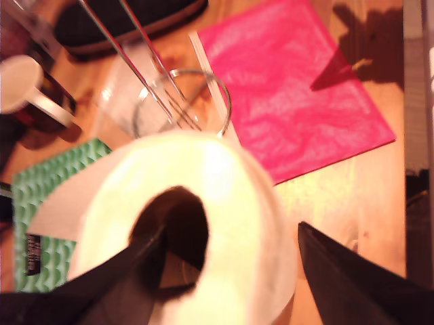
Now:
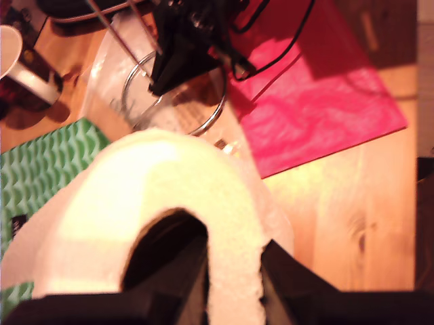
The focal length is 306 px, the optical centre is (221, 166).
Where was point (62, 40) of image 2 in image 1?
[75, 67]
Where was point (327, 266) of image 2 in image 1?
hidden
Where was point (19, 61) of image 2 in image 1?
[36, 88]
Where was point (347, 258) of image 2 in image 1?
hidden
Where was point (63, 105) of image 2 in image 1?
[76, 127]
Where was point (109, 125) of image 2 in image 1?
[118, 144]
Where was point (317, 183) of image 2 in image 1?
[312, 195]
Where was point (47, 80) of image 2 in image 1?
[62, 104]
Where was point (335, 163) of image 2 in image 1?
[328, 175]
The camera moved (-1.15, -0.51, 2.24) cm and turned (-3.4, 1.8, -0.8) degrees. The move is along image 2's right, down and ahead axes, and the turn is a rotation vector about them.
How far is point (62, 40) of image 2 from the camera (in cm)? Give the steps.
Match in image 1: (75, 67)
Lens distortion: small
With the camera's turn undone = (75, 67) rotated by (3.4, -1.8, 0.8) degrees = (61, 43)
Parallax in y = 43 − 40 = 3 px, too small to triangulate
Depth ≈ 44.7 cm
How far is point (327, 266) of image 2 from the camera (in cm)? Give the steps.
Match in image 1: hidden, so can't triangulate
Depth ≈ 29.3 cm
